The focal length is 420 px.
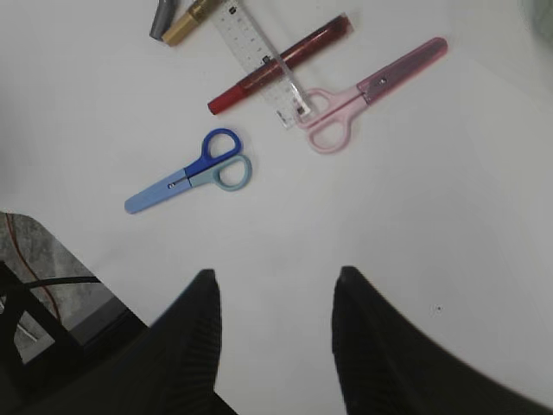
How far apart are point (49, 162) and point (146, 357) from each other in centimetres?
39.5

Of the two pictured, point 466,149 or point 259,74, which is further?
point 259,74

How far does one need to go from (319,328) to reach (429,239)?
11.0cm

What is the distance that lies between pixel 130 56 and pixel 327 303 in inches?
10.94

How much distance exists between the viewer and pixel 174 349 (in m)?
0.078

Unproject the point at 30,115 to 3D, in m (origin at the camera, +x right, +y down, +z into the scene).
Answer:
(-0.243, -0.075, 0.420)

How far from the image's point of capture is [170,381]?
0.224ft

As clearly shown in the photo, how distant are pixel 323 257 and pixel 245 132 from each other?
0.121m

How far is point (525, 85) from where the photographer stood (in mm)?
298

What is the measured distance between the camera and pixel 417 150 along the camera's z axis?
317 millimetres

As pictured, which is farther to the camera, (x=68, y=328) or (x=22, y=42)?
(x=68, y=328)

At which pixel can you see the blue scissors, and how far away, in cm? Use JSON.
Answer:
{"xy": [194, 173], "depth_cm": 36.0}

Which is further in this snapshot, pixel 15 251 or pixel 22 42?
pixel 15 251

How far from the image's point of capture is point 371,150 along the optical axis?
0.326 meters

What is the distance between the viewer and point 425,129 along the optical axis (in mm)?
316

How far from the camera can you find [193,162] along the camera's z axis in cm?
36.1

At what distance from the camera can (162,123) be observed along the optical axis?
0.378m

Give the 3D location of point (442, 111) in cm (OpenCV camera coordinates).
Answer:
(12.1, -5.8, 31.2)
